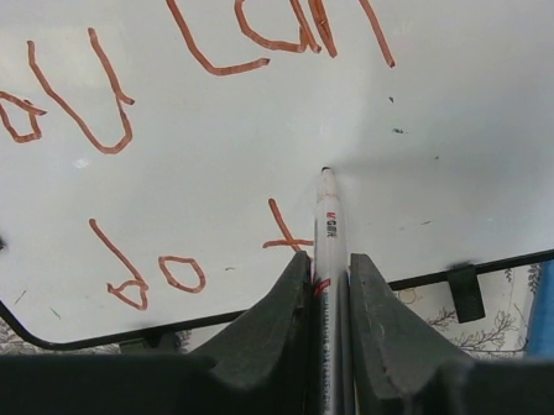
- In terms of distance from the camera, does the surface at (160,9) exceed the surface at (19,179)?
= No
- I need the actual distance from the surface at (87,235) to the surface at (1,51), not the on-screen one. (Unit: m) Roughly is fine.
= 0.08
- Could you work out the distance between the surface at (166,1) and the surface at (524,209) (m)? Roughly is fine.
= 0.16
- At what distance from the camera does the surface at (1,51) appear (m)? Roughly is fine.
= 0.20
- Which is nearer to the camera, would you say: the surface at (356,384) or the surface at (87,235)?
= surface at (356,384)
